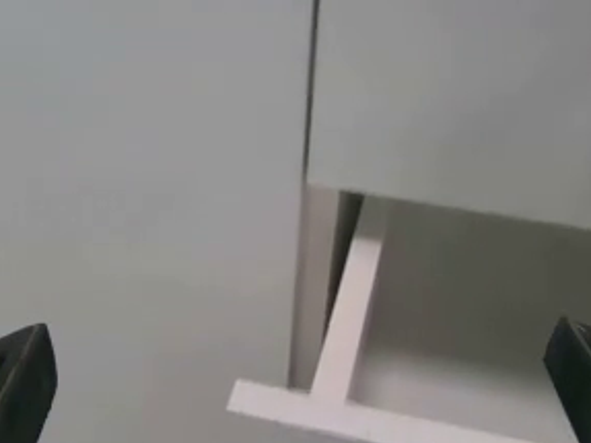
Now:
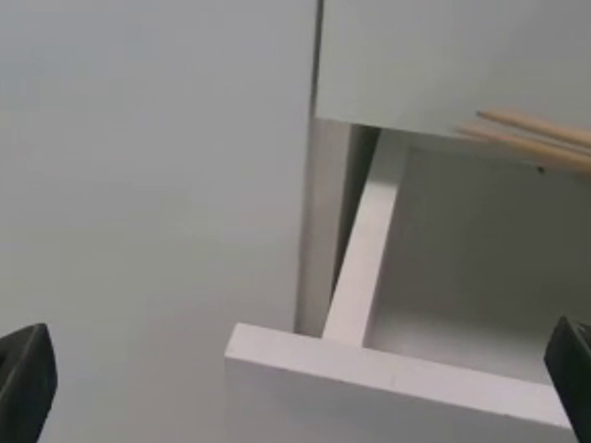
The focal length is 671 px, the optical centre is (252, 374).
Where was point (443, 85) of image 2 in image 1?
[422, 158]
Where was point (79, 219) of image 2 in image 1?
[90, 265]
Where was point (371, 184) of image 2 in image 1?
[358, 239]
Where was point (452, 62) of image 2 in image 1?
[429, 139]
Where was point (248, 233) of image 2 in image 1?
[246, 281]
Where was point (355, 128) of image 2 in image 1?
[343, 193]
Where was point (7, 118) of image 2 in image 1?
[25, 177]
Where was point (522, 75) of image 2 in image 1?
[492, 151]
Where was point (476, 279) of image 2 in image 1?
[461, 315]
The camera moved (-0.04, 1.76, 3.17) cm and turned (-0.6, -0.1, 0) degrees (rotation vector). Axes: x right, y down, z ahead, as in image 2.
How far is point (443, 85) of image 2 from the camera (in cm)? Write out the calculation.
Same point in image 1: (422, 158)
Lens distortion: small
Corrected for the turn = (422, 158) rotated by (0.6, 0.1, 0) degrees = (424, 150)
Parallax in y = 150 - 85 = 65 px
Pixels from centre = 150 - 374 = -224 px
Depth = (focal length * move down - pixels from centre * move ahead) / parallax = (671 * 1.76 - (-224) * 3.17) / 65 = (1180.96 - (-710.08)) / 65 = 1891.04 / 65 = 29.1 cm
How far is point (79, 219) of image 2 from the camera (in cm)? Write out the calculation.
Same point in image 1: (90, 265)
Lens distortion: small
Corrected for the turn = (90, 265) rotated by (0.6, 0.1, 0) degrees = (91, 258)
Parallax in y = 258 - 219 = 39 px
Pixels from centre = 258 - 374 = -116 px
Depth = (focal length * move down - pixels from centre * move ahead) / parallax = (671 * 1.76 - (-116) * 3.17) / 39 = (1180.96 - (-367.72)) / 39 = 1548.68 / 39 = 39.7 cm
